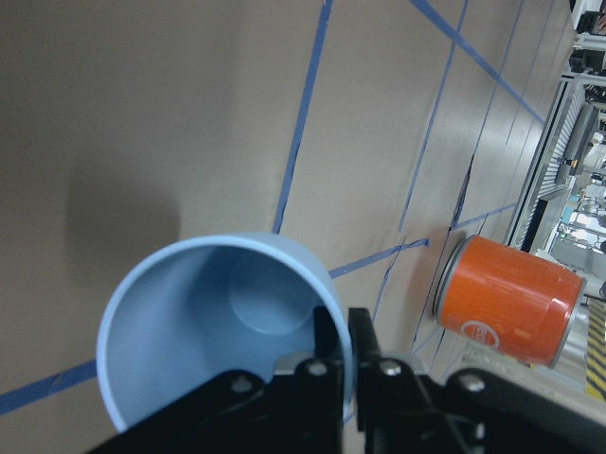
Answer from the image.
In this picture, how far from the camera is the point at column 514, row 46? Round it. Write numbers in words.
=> sixty-six centimetres
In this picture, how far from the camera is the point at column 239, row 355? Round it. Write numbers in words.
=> twenty-two centimetres
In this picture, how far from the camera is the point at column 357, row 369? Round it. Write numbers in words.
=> twelve centimetres
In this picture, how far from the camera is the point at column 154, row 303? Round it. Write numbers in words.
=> seventeen centimetres
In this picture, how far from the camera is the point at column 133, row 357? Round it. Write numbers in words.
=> sixteen centimetres
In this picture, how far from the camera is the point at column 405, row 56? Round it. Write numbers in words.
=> thirty-eight centimetres
